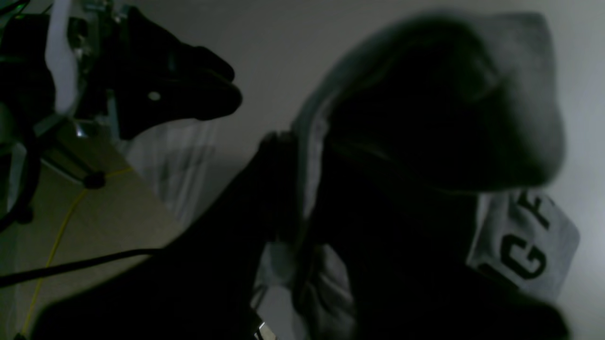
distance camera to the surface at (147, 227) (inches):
44.5
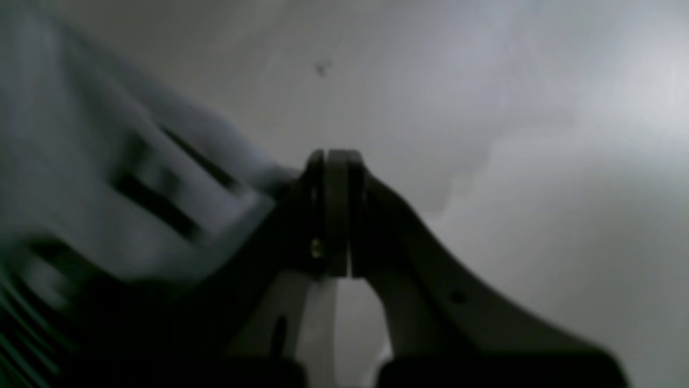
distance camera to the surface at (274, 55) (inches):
4.6
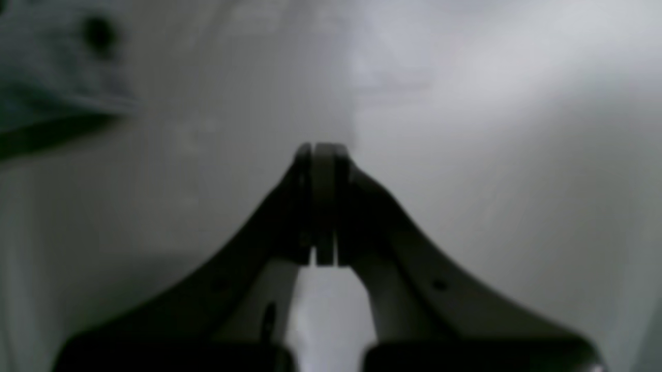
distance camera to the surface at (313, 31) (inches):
6.8
